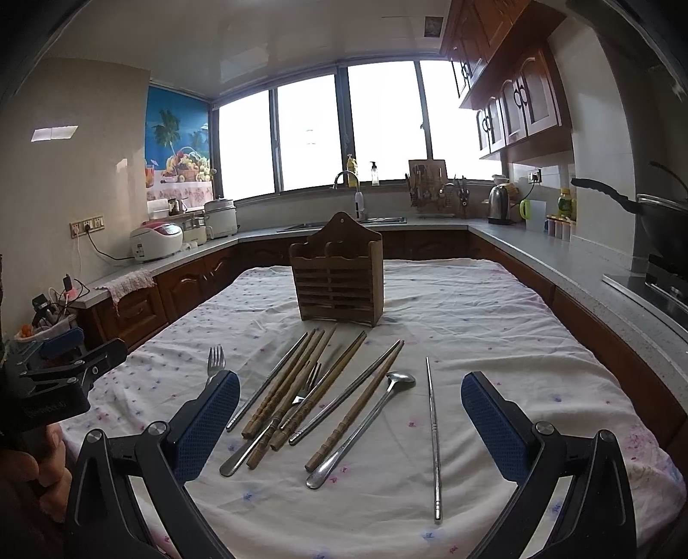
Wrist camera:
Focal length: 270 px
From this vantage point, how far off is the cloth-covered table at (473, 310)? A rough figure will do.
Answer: roughly 447 millimetres
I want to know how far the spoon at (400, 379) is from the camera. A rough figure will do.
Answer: roughly 291 millimetres
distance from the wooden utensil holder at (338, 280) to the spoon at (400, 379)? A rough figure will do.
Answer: roughly 202 millimetres
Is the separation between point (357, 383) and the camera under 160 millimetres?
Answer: no
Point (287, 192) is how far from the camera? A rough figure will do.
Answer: roughly 2089 millimetres
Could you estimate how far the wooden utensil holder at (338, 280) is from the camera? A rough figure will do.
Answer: roughly 433 millimetres
